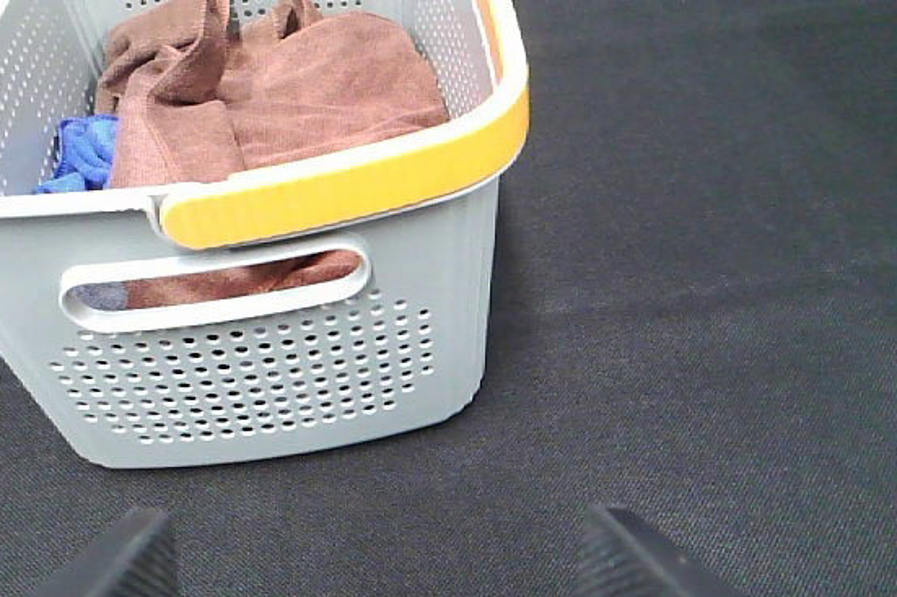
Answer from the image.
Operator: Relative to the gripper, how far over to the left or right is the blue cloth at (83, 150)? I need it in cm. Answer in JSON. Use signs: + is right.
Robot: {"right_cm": -17.0}
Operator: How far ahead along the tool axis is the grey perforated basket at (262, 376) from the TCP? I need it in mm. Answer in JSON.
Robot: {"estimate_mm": 242}
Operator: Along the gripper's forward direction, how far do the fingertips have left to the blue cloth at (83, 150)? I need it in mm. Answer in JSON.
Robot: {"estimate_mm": 404}
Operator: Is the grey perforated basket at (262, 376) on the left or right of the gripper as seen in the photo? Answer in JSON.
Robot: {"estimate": "left"}
